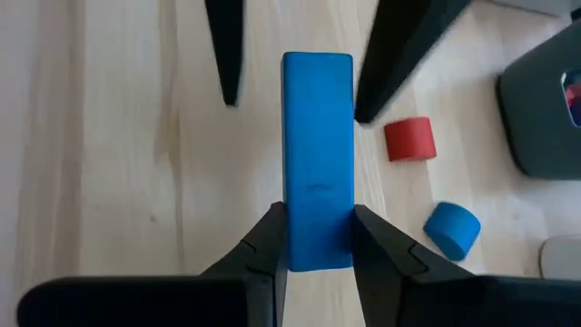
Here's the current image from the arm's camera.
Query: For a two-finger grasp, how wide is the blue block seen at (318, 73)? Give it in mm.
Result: 24 mm
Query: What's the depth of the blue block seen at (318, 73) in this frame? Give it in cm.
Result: 9.8 cm
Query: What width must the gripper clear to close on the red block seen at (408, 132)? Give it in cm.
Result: 3.4 cm
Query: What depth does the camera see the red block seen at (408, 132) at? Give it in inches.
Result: 8.4 in
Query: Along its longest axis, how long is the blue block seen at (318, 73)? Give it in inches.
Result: 2.9 in
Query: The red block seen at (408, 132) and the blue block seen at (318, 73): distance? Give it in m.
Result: 0.140 m
